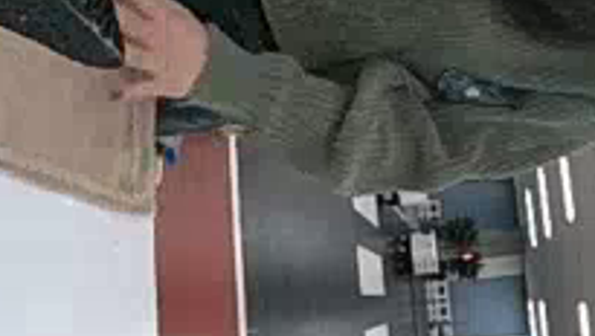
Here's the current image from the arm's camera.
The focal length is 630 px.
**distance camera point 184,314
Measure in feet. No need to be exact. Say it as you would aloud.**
Nine feet.

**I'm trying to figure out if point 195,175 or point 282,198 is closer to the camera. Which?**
Point 195,175.

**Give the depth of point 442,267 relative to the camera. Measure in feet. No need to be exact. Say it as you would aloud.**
Thirty-three feet.

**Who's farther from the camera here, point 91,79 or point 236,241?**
Point 236,241.

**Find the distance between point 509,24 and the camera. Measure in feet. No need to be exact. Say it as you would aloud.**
Two feet.

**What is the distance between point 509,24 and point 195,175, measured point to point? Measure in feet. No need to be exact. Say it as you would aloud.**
Eight feet.

